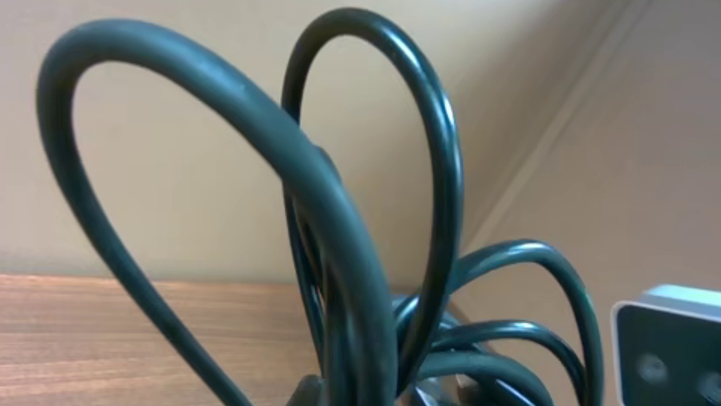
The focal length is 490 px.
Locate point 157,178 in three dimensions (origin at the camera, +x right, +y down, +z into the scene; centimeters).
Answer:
(-25.4, -3.0, 60.4)

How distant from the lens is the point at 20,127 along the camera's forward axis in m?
0.498

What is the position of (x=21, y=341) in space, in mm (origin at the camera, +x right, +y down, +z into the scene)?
(-359, 147, 494)

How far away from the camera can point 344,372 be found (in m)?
0.075

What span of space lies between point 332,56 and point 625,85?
50.2cm

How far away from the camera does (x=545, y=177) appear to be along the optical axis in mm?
900

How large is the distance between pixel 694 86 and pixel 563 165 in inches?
8.63

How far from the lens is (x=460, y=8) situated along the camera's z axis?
687 millimetres

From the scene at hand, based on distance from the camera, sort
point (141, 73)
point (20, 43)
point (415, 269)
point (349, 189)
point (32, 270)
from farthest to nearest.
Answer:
point (415, 269) → point (349, 189) → point (32, 270) → point (141, 73) → point (20, 43)

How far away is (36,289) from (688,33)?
0.970 meters

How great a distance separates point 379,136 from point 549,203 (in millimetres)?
357

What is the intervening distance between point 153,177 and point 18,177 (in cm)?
14.1

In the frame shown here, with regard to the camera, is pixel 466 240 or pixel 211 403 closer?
pixel 211 403

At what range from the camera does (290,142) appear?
0.061 metres

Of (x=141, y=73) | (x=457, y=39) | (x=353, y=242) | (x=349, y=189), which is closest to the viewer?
(x=353, y=242)

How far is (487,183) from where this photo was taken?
922 mm

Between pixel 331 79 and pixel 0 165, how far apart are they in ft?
1.291

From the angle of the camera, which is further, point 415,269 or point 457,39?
point 415,269

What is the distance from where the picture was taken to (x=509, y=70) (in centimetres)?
79.2

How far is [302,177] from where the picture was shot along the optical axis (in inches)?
2.47

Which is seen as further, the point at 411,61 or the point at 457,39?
the point at 457,39

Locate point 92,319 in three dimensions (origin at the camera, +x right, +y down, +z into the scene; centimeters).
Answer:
(-31.8, 13.8, 56.1)

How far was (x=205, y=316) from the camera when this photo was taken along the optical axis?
653mm
